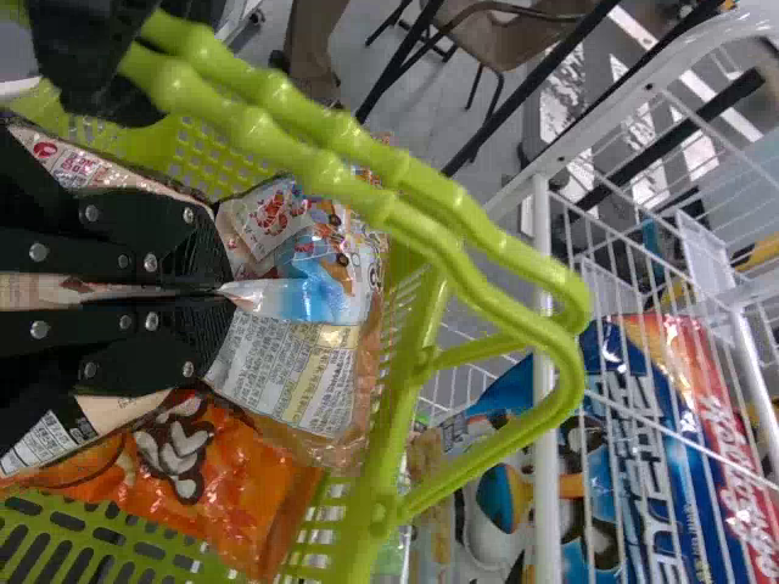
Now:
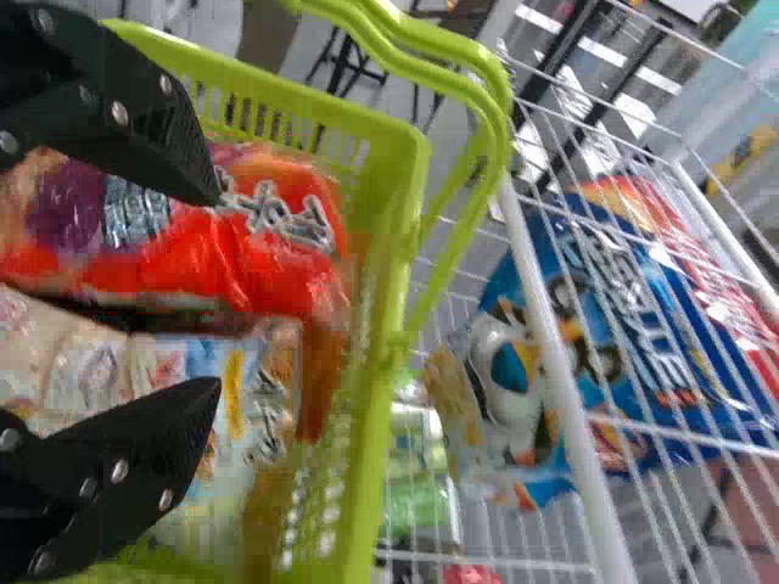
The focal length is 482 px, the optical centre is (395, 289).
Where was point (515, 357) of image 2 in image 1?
[506, 485]
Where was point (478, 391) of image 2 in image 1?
[459, 507]
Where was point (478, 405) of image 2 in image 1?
[455, 522]
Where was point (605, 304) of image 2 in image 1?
[616, 473]
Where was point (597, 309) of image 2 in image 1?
[606, 475]
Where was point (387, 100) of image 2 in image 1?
[447, 80]
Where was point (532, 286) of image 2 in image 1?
[543, 528]
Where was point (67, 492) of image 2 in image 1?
on the gripper
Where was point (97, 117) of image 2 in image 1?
on the gripper
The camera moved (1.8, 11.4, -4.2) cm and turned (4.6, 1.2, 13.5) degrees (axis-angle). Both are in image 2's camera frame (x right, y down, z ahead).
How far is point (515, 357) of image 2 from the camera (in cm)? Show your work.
In image 1: (506, 485)
Lens distortion: small
Corrected for the turn = (506, 485) rotated by (-4.6, -1.2, -13.5) degrees = (548, 498)
Parallax in y = 498 - 357 = 141 px
Pixels from centre = 498 - 289 = 209 px
Depth = (focal length · move down - pixels from centre · move ahead) / parallax = (482 · 11.4 - 209 · (-4.2)) / 141 = (5494.8 - (-877.8)) / 141 = 6372.6 / 141 = 45.2 cm
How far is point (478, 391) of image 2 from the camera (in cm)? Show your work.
In image 1: (459, 507)
Lens distortion: small
Corrected for the turn = (459, 507) rotated by (-4.6, -1.2, -13.5) degrees = (507, 533)
Parallax in y = 533 - 391 = 142 px
Pixels from centre = 533 - 289 = 244 px
Depth = (focal length · move down - pixels from centre · move ahead) / parallax = (482 · 11.4 - 244 · (-4.2)) / 142 = (5494.8 - (-1024.8)) / 142 = 6519.6 / 142 = 45.9 cm
